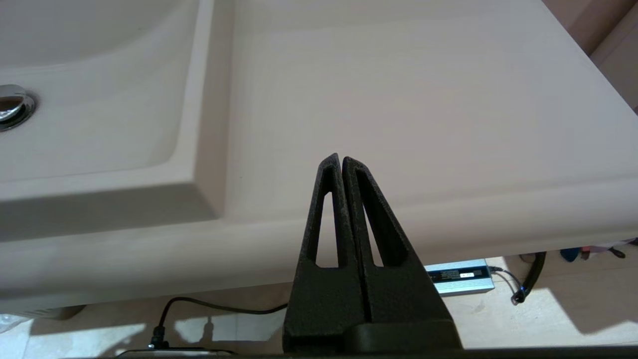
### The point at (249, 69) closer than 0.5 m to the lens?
Yep

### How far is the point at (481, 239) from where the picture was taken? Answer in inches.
10

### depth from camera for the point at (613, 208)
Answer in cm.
24

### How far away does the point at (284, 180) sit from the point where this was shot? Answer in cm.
27

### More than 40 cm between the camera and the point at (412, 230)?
Nope

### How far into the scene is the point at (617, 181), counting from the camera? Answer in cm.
25

